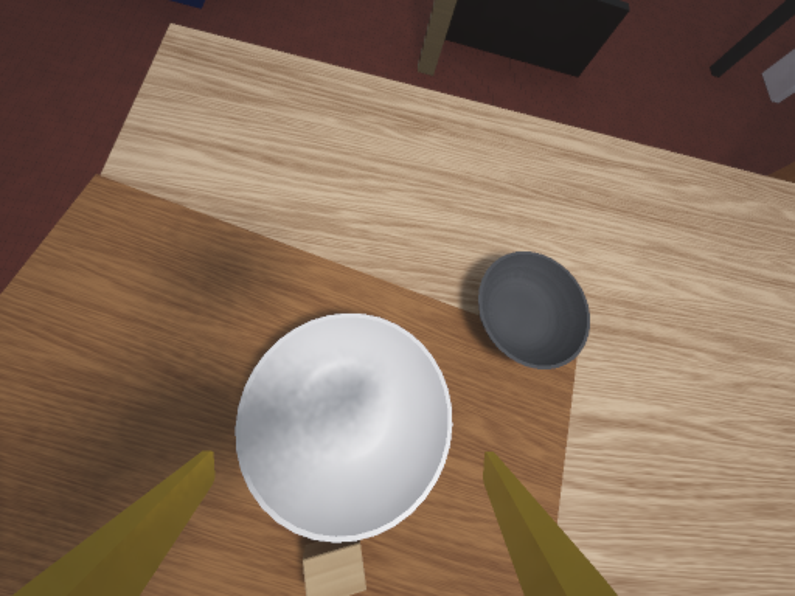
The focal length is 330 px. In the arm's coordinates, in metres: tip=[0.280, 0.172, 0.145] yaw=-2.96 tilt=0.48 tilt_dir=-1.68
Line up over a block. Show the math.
Block: pixel (333, 568)
Going straight down, the gripper lands at: (342, 433)
Gap right in the picture ≈ -0.002 m
Gap up in the picture ≈ -0.076 m
Picture right, in the arm's axes = (cos(yaw), sin(yaw)) = (cos(-2.96), sin(-2.96)) = (-0.984, -0.181)
Picture up, in the arm's axes = (-sin(yaw), cos(yaw)) = (0.181, -0.984)
Move = gap right × picture right + gap up × picture up = -0.002 × (-0.984, -0.181) + (-0.076) × (0.181, -0.984) = (-0.012, 0.075) m
Goal = tip + move = (0.280, 0.172) + (-0.012, 0.075) = (0.268, 0.247) m
Length of the move = √((-0.012)² + 0.075²) = 0.076 m
Already lined up (within 0.02 m)? 0.076 ≥ 0.02, so no
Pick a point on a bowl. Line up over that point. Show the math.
Bowl: pixel (343, 427)
Going straight down, the gripper lands at: (342, 433)
Gap right in the picture ≈ 0.001 m
Gap up in the picture ≈ 0.004 m
Picture right, in the arm's axes = (cos(yaw), sin(yaw)) = (cos(-2.96), sin(-2.96)) = (-0.984, -0.181)
Picture up, in the arm's axes = (-sin(yaw), cos(yaw)) = (0.181, -0.984)
Move = gap right × picture right + gap up × picture up = 0.001 × (-0.984, -0.181) + 0.004 × (0.181, -0.984) = (0.000, -0.004) m
Goal = tip + move = (0.280, 0.172) + (0.000, -0.004) = (0.280, 0.168) m
Length of the move = √(0.000² + (-0.004)²) = 0.004 m
Already lined up (within 0.02 m)? 0.004 < 0.02, so yes
